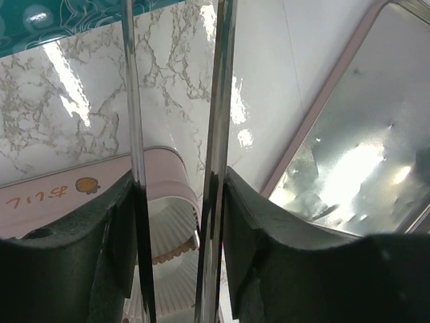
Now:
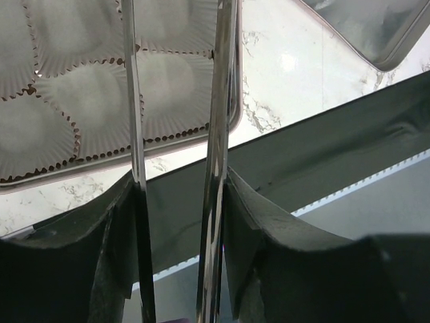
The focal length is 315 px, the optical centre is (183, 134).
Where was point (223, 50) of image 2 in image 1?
moved
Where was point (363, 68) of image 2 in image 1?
hidden
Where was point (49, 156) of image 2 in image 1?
out of view
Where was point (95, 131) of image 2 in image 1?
out of view
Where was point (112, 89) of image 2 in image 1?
hidden
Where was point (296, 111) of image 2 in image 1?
hidden
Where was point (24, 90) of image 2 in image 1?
out of view
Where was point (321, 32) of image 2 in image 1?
hidden
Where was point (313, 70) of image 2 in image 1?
hidden
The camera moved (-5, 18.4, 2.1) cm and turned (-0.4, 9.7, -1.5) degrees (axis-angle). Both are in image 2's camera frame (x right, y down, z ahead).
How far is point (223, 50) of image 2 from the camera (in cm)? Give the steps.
Match in image 1: it moved, so can't triangulate
Depth ≈ 12.1 cm
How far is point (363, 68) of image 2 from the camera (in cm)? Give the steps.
Match in image 1: hidden, so can't triangulate
Depth ≈ 31.7 cm
